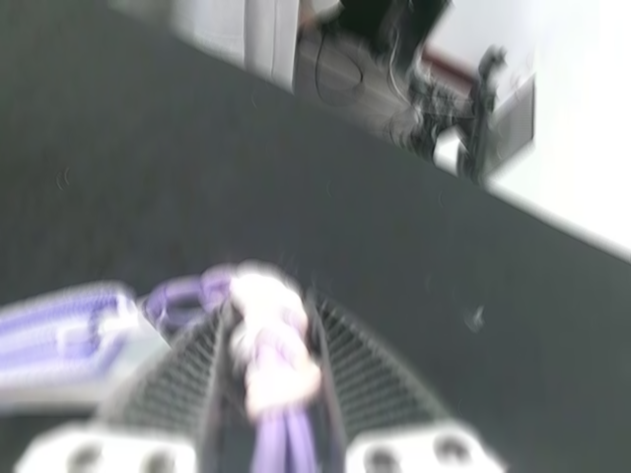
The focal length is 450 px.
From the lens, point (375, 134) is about 49 cm away.
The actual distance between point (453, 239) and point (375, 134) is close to 14 cm.
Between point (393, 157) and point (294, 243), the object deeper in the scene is point (393, 157).
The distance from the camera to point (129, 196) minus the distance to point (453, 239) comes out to -7 cm.
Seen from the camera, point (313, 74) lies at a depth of 146 cm.
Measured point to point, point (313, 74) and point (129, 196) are 119 cm apart.
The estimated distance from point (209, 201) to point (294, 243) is 9 cm.
